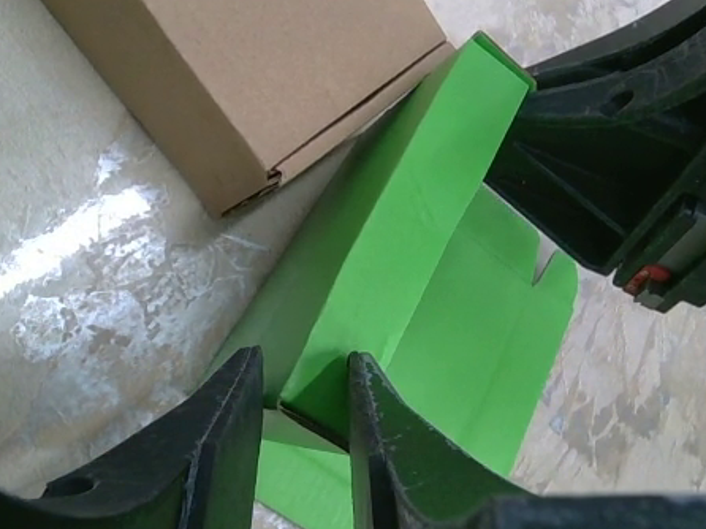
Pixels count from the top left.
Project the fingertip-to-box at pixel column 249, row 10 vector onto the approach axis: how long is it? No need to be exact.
The fingertips would draw level with the box at pixel column 249, row 10 after a forward move of 9 cm.
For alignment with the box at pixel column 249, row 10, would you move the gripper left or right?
Relative to my fingers, the box at pixel column 249, row 10 is on my left.
